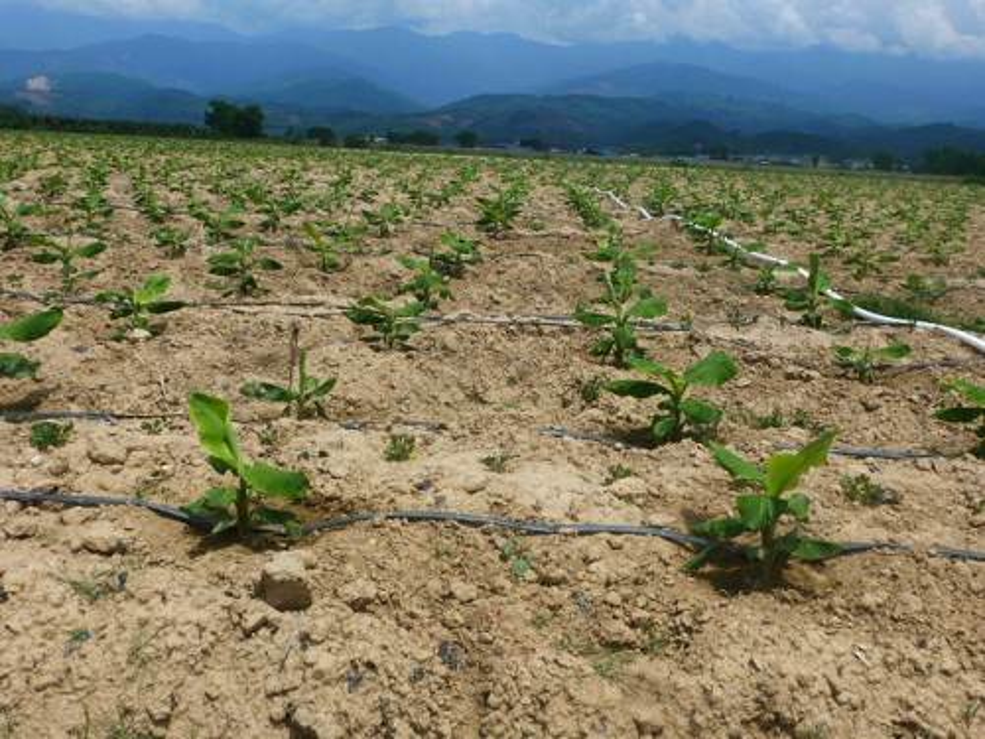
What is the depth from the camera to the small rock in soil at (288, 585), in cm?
288.3
